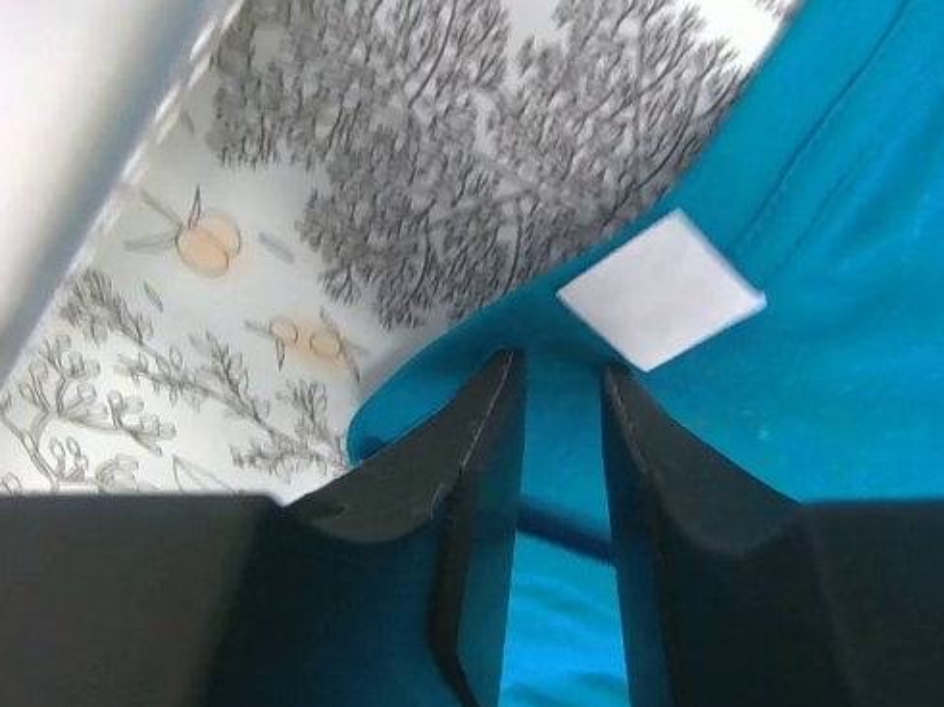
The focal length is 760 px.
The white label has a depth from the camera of 14 cm.
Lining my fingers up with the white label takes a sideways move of 2 cm to the right.
